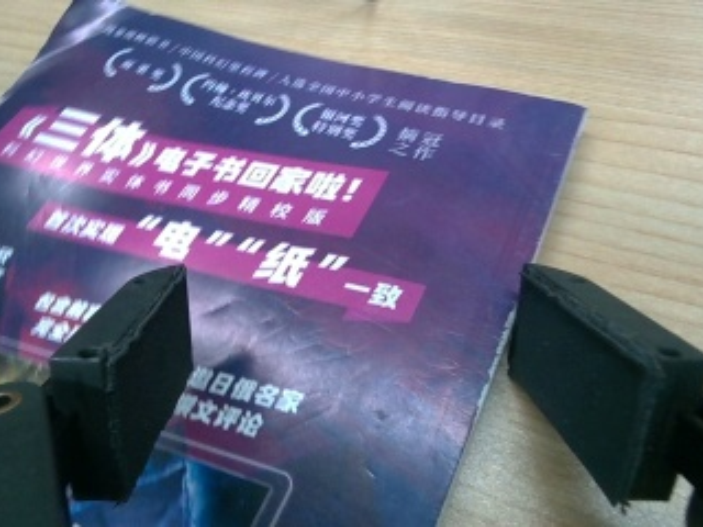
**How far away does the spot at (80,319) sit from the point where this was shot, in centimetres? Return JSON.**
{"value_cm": 11.0}

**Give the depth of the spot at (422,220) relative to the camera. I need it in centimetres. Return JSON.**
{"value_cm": 11.9}

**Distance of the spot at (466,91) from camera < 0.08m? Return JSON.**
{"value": false}

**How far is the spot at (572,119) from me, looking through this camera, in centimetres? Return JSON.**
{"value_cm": 13.2}

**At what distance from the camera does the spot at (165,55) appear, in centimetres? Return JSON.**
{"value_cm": 17.1}

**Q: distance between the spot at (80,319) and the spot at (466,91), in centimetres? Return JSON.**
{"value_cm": 12.2}

